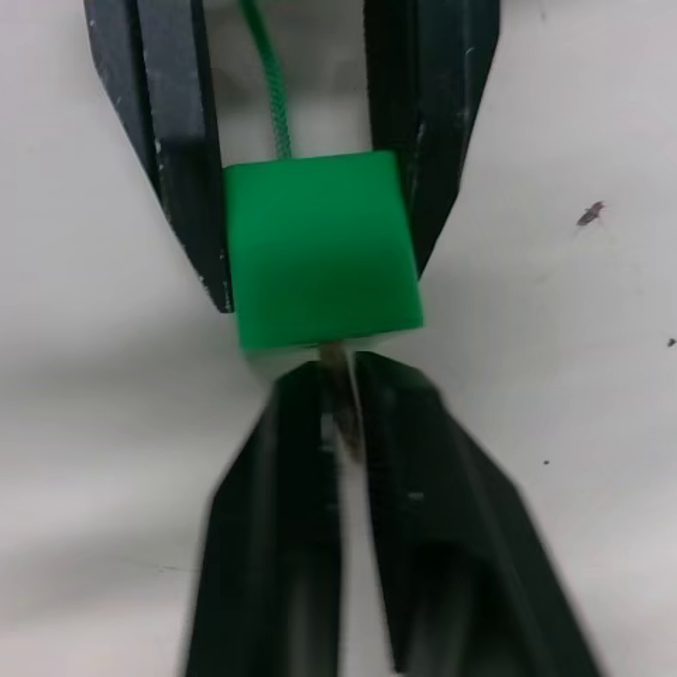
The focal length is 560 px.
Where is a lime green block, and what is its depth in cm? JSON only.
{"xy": [320, 250], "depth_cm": 8.4}
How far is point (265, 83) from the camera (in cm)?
11.4
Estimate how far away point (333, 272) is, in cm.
8.4
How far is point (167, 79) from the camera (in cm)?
7.6
